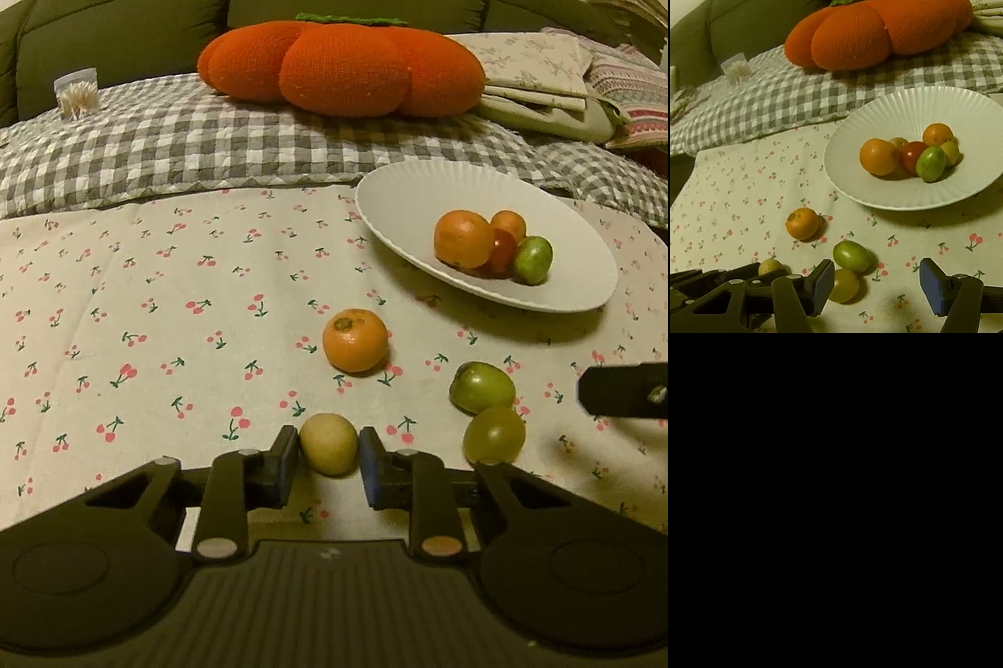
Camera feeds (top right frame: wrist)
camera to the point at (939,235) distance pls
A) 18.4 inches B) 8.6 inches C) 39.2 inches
B)
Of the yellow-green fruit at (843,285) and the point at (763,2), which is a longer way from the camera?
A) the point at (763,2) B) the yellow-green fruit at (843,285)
A)
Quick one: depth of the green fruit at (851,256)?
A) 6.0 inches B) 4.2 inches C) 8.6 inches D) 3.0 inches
C)
